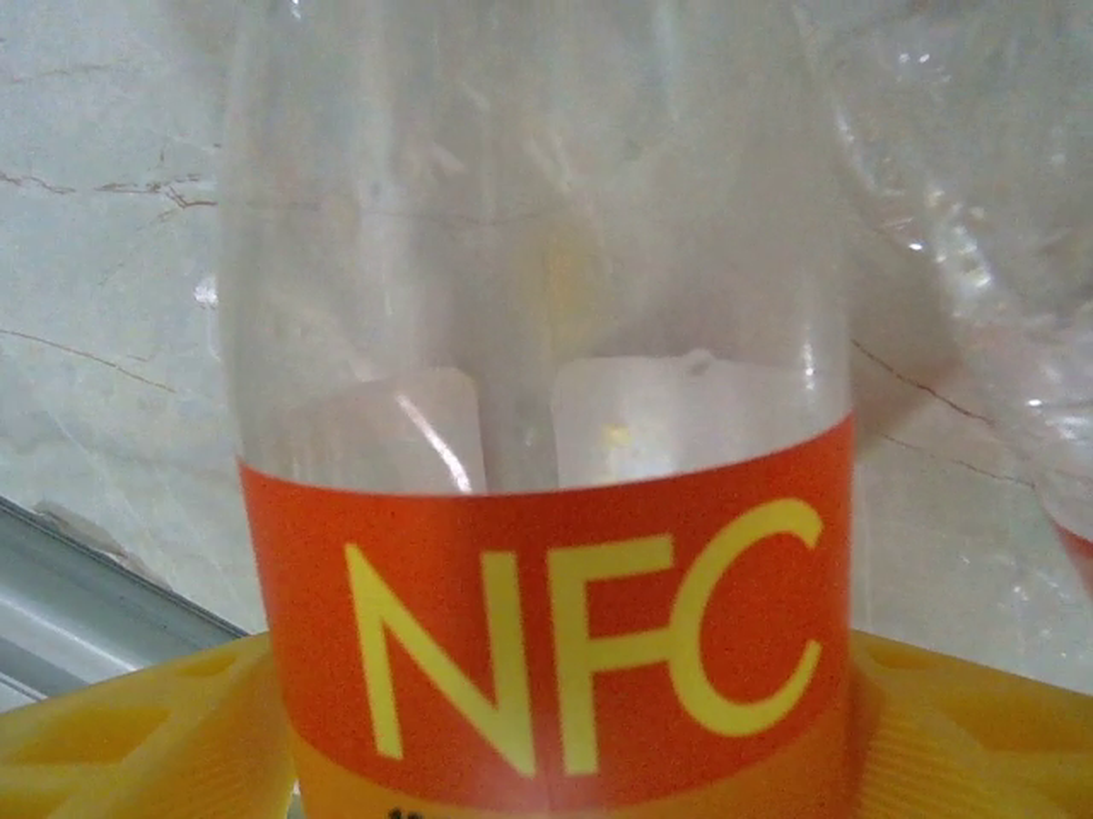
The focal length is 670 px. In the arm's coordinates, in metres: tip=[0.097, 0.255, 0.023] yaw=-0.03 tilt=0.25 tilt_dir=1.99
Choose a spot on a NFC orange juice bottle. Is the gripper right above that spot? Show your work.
NFC orange juice bottle: at (533, 297)
Where the gripper would land: (559, 605)
Offset right in the image ~ -0.002 m
Offset up in the image ~ 0.050 m
Image right, in the arm's axes = (cos(yaw), sin(yaw)) = (cos(-0.03), sin(-0.03)) = (1.000, -0.030)
Image up, in the arm's axes = (-sin(yaw), cos(yaw)) = (0.030, 1.000)
Move = offset right * image right + offset up * image up = -0.002 * (1.000, -0.030) + 0.050 * (0.030, 1.000) = (-0.001, 0.050) m
Goal = tip + move = (0.097, 0.255) + (-0.001, 0.050) = (0.096, 0.305) m
Distance to move = sqrt((-0.001)**2 + 0.050**2) = 0.050 m
Lined up (within 0.02 m)? 0.050 >= 0.02, so no
